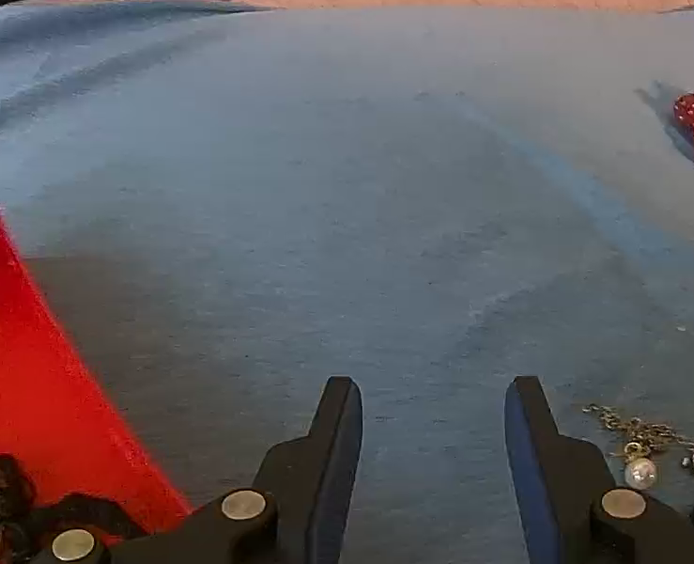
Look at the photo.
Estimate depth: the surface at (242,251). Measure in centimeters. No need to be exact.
26 centimeters

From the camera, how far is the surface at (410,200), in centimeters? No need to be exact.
28 centimeters

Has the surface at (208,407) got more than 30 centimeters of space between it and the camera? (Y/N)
N

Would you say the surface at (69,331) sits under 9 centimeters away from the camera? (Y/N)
N

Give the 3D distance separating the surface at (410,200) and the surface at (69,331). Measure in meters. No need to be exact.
0.17 meters

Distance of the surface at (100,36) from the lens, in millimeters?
407 millimeters

